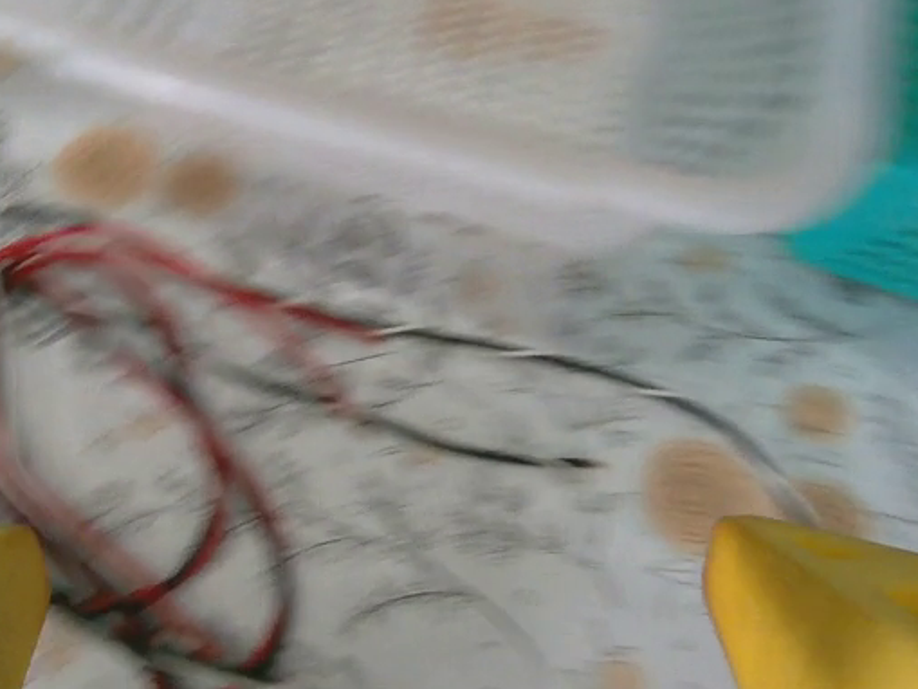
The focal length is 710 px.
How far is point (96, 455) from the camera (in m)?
0.247
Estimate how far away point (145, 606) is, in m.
0.227
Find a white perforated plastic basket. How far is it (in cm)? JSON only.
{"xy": [509, 40], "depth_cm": 31.0}
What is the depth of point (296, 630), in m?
0.224
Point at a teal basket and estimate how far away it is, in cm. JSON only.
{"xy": [881, 242], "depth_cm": 21.9}
